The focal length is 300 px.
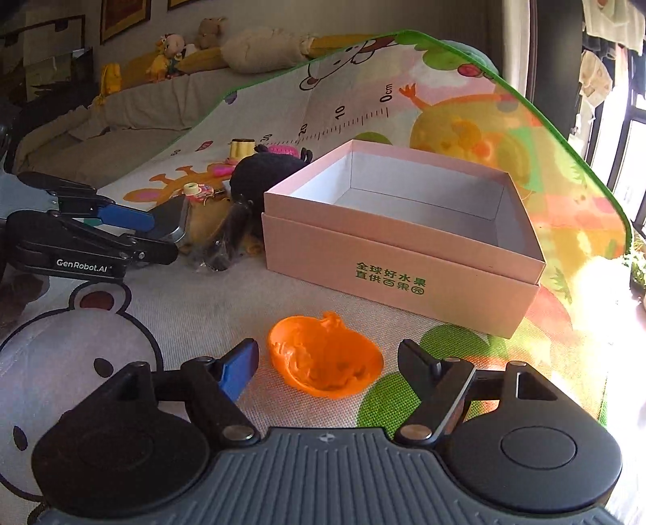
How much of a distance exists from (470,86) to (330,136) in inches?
10.67

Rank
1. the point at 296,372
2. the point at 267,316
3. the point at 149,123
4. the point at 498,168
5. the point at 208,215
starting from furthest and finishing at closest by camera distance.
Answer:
the point at 149,123
the point at 498,168
the point at 208,215
the point at 267,316
the point at 296,372

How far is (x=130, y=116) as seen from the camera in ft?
4.440

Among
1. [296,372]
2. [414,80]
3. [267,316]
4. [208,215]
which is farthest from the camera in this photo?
[414,80]

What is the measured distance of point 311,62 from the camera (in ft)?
2.109

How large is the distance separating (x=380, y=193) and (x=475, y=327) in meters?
0.226

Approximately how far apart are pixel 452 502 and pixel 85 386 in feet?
0.688

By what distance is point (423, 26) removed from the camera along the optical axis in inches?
35.66

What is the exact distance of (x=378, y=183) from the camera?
362mm

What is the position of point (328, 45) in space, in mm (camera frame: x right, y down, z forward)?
(4, -863, 903)

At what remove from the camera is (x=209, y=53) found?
107.3 centimetres

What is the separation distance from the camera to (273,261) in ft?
0.774

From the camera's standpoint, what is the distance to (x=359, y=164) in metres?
0.358

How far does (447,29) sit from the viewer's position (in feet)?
2.886

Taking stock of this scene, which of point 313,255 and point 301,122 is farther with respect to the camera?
point 301,122

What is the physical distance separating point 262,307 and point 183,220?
0.114 metres

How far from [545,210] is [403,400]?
12.63 inches

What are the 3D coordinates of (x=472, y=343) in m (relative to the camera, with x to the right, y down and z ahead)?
(0.102, 0.050, 0.189)

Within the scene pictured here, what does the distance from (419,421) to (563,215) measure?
0.379m

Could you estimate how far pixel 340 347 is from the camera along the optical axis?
142 millimetres

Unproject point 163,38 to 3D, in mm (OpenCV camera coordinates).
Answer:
(-910, -1301, 1099)

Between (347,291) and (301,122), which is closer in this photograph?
(347,291)

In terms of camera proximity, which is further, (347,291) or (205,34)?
(205,34)
